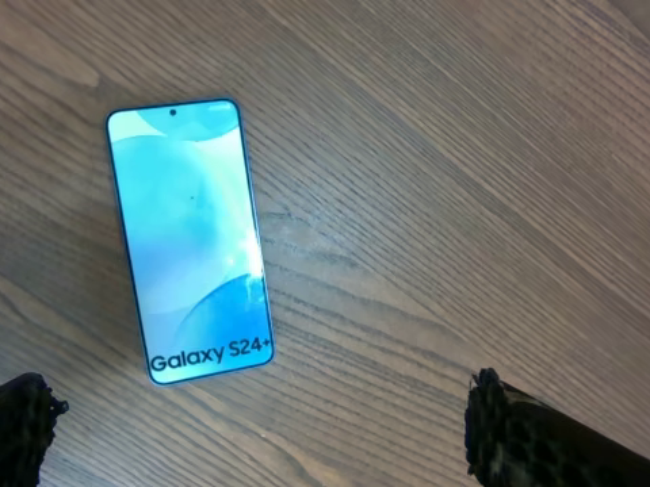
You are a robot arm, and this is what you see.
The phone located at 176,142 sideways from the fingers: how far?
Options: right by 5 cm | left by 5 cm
left by 5 cm
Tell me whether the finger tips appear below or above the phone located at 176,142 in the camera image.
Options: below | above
below
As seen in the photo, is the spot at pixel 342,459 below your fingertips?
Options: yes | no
yes
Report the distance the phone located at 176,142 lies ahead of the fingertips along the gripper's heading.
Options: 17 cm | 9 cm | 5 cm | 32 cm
17 cm
